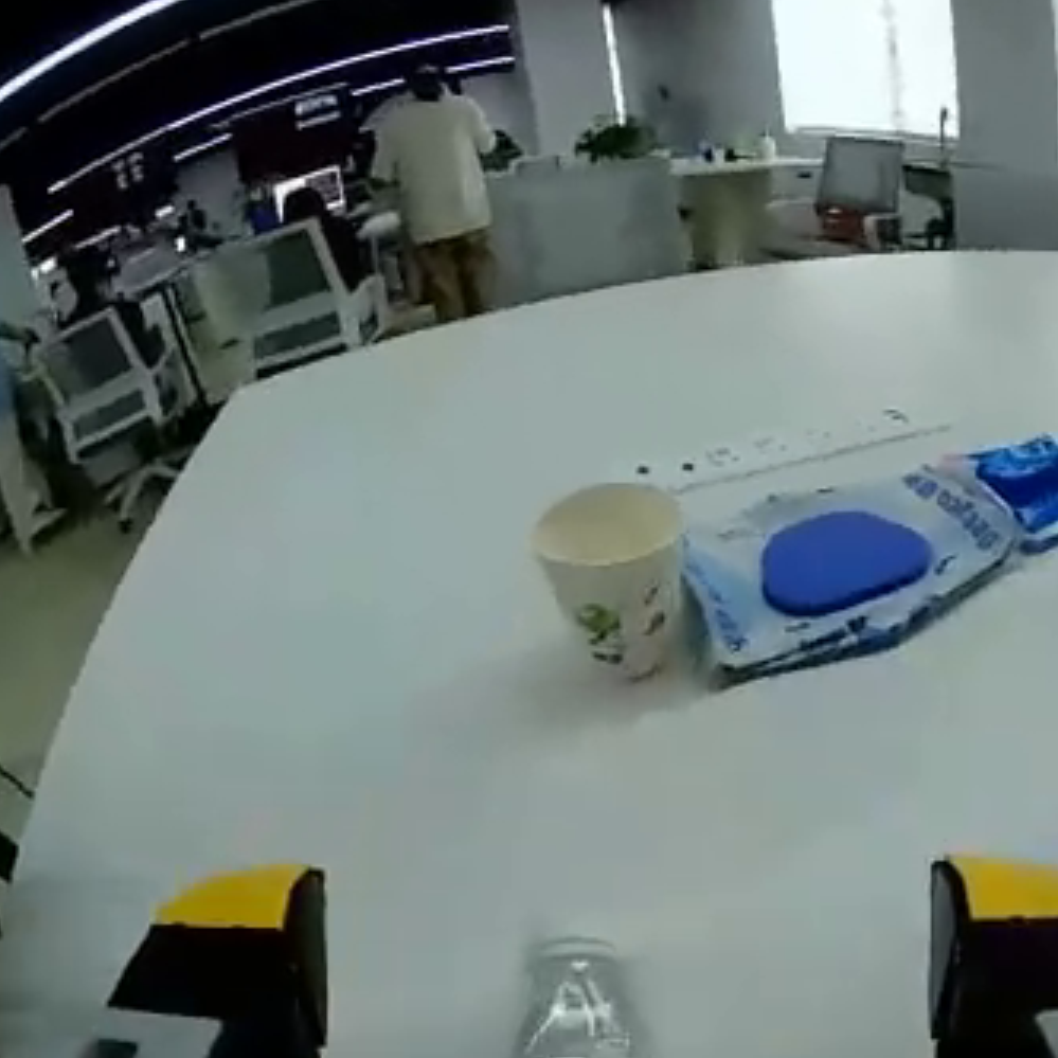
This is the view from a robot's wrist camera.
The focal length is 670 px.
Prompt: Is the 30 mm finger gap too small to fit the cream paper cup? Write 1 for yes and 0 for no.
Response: 1

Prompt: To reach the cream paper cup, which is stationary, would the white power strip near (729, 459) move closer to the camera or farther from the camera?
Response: Closer

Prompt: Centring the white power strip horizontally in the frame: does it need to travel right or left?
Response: Left

